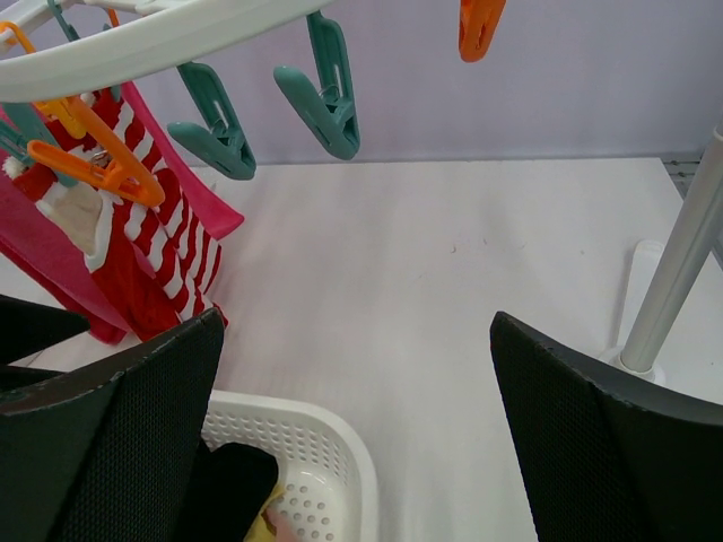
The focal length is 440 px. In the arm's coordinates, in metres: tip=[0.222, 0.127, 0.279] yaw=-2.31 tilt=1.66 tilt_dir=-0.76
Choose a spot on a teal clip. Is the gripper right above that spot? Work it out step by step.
Teal clip: at (221, 147)
Where the gripper would land: (409, 540)
Offset right in the picture ≈ -0.055 m
Offset up in the picture ≈ 0.080 m
Picture right, in the arm's axes = (cos(yaw), sin(yaw)) = (cos(-2.31), sin(-2.31)) = (-0.674, -0.739)
Picture up, in the arm's axes = (-sin(yaw), cos(yaw)) = (0.739, -0.674)
Move = offset right × picture right + offset up × picture up = -0.055 × (-0.674, -0.739) + 0.080 × (0.739, -0.674) = (0.096, -0.013) m
Goal = tip + move = (0.222, 0.127) + (0.096, -0.013) = (0.318, 0.114) m
Length of the move = √(0.096² + (-0.013)²) = 0.097 m
Lined up (within 0.02 m)? 0.097 ≥ 0.02, so no
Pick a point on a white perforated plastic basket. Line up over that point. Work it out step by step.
White perforated plastic basket: at (330, 503)
Where the gripper would land: (409, 540)
Offset right in the picture ≈ -0.062 m
Offset up in the picture ≈ 0.027 m
Picture right, in the arm's axes = (cos(yaw), sin(yaw)) = (cos(-2.31), sin(-2.31)) = (-0.674, -0.739)
Picture up, in the arm's axes = (-sin(yaw), cos(yaw)) = (0.739, -0.674)
Move = offset right × picture right + offset up × picture up = -0.062 × (-0.674, -0.739) + 0.027 × (0.739, -0.674) = (0.062, 0.028) m
Goal = tip + move = (0.222, 0.127) + (0.062, 0.028) = (0.284, 0.155) m
Length of the move = √(0.062² + 0.028²) = 0.068 m
Lined up before the move (within 0.02 m)? 0.068 ≥ 0.02, so no
